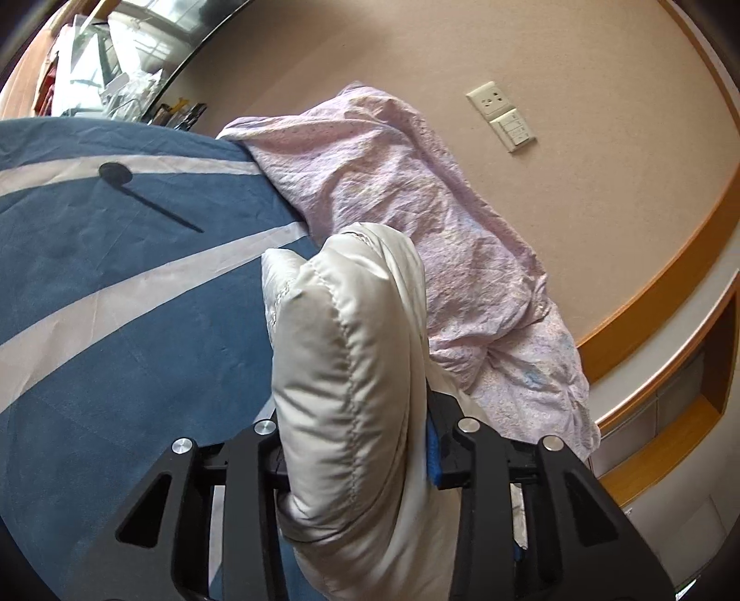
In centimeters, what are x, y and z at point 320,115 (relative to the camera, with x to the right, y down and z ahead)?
(-9.4, -35.4, 46.0)

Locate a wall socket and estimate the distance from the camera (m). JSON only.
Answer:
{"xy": [493, 102], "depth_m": 0.493}

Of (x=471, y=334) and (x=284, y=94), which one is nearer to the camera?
(x=471, y=334)

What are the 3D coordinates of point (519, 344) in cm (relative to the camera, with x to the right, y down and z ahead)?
(31.8, 9.5, 54.1)

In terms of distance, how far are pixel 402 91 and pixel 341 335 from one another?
681mm

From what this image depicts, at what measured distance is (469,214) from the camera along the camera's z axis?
51.2 cm

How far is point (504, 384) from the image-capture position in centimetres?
53.9

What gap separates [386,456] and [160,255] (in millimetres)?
213

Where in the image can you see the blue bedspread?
(116, 278)

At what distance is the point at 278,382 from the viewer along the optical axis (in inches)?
2.84

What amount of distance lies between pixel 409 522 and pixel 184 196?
12.26 inches

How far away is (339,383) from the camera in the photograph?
0.222 ft

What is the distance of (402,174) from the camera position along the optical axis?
1.455 feet

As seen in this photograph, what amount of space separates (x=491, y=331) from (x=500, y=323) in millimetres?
25

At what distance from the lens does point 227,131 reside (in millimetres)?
387

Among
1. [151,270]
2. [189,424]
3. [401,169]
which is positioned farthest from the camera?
[401,169]

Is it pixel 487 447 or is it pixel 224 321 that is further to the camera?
pixel 224 321

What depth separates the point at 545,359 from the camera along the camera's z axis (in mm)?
515

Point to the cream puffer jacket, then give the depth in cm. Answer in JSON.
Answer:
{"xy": [342, 352], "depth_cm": 6.8}

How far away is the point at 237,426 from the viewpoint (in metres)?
0.163
